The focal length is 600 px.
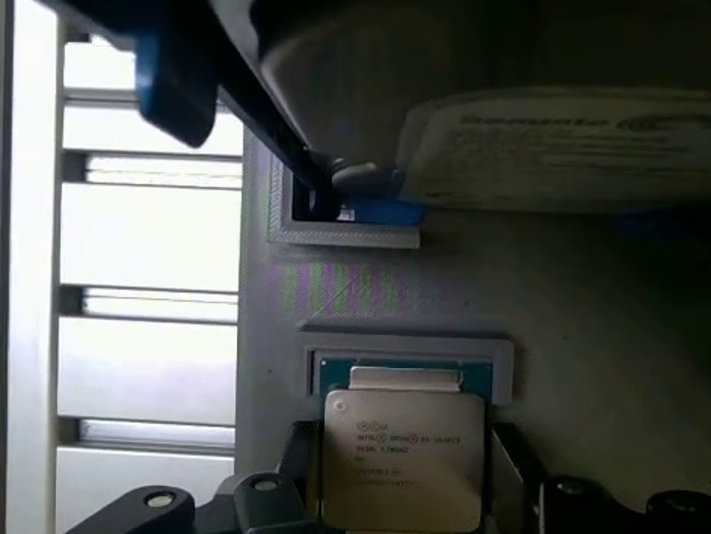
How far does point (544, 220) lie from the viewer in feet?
0.530

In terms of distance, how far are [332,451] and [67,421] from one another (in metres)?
0.084

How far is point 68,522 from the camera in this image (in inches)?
6.90

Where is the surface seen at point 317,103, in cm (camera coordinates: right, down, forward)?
(-0.3, -1.3, 4.8)

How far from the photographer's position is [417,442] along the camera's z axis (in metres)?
0.150

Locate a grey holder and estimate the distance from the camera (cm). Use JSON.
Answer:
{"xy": [403, 352], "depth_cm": 15.4}

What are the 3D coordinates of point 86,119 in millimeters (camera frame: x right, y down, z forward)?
(-77, -42, 170)

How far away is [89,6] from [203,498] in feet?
0.551

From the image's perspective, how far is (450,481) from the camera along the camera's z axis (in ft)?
0.493

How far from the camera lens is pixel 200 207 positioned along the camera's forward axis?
0.169 metres

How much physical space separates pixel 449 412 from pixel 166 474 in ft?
0.284

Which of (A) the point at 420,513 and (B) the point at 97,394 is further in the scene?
(B) the point at 97,394

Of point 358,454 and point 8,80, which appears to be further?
point 8,80

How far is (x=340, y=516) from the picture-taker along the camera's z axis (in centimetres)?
15.1

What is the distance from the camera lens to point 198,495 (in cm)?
17.5

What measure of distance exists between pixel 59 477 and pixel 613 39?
0.624 ft

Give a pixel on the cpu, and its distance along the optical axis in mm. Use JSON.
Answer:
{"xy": [403, 460], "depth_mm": 150}

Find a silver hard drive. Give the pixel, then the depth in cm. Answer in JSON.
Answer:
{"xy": [630, 150], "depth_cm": 6.4}

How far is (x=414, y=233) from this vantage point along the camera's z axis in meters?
0.123

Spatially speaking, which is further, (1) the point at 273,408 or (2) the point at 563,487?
(1) the point at 273,408
